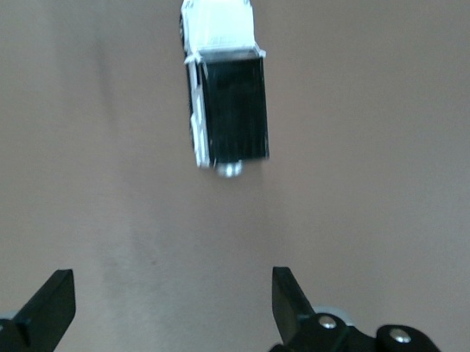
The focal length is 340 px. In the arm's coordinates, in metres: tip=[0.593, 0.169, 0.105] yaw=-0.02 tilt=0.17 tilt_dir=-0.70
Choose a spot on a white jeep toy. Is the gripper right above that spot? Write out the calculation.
White jeep toy: at (225, 80)
Where the gripper would land: (165, 199)
Offset right in the image ≈ 0.040 m
Offset up in the image ≈ 0.094 m
Image right, in the arm's axes = (cos(yaw), sin(yaw)) = (cos(-0.02), sin(-0.02)) = (1.000, -0.020)
Image up, in the arm's axes = (-sin(yaw), cos(yaw)) = (0.020, 1.000)
Move = offset right × image right + offset up × image up = 0.040 × (1.000, -0.020) + 0.094 × (0.020, 1.000) = (0.042, 0.093) m
New position = tip + move = (0.593, 0.169) + (0.042, 0.093) = (0.635, 0.262) m
Distance to move = √(0.042² + 0.093²) = 0.102 m
Lined up (within 0.02 m)? 0.102 ≥ 0.02, so no
